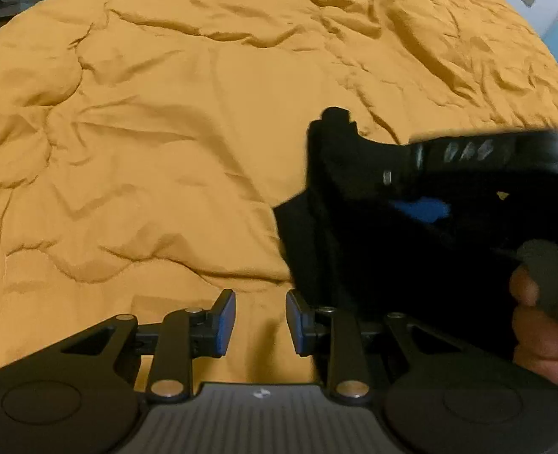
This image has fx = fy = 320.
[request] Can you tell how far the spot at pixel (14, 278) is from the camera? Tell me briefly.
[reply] 16.3 cm from the camera.
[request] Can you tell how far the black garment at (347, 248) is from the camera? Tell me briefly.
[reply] 22.9 cm from the camera.
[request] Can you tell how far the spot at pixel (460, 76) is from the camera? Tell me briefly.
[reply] 48.2 cm from the camera.
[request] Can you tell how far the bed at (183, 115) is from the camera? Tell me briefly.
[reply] 25.6 cm from the camera.
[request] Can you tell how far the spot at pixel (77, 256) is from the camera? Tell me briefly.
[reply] 18.6 cm from the camera.
